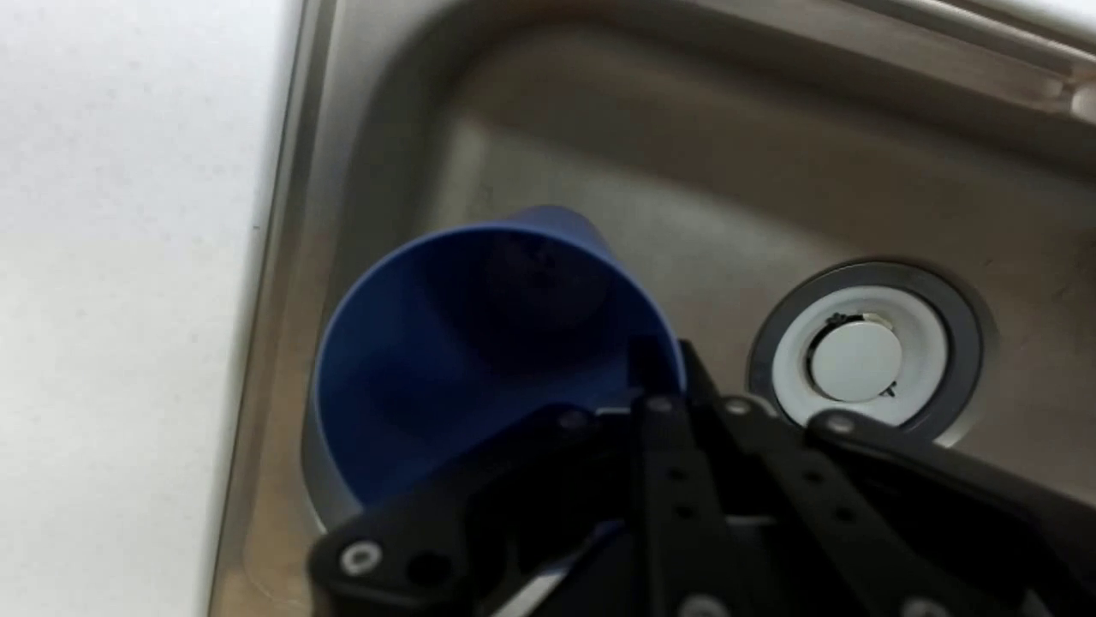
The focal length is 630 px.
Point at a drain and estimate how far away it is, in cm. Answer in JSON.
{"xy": [856, 361], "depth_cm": 54.4}
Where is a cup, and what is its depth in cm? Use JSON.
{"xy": [412, 351], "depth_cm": 19.7}
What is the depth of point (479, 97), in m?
0.435
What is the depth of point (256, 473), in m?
0.349
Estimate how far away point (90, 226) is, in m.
0.289
